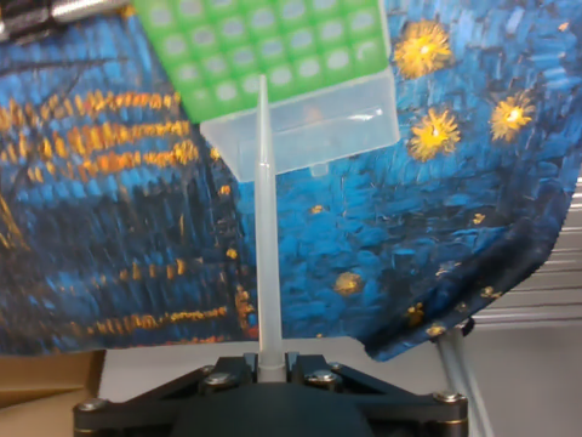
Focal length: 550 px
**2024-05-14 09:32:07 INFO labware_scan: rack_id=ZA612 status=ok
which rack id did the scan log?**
The scan logged rack id ZA612.

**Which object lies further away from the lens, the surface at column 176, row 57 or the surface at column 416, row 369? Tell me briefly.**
That's the surface at column 416, row 369.

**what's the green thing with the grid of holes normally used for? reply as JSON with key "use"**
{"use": "holding pipette tips"}

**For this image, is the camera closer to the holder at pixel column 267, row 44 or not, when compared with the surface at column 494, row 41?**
yes

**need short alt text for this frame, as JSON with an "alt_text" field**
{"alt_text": "Wrist camera view of a long tapered plastic tip pointing towards a green gridded rack on a blue and yellow painted-style mat"}

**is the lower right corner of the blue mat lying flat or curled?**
curled up

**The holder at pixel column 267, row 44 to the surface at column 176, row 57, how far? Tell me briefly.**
Approximately 5.1 cm.

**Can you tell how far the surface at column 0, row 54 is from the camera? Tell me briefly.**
About 43.5 cm from the camera.

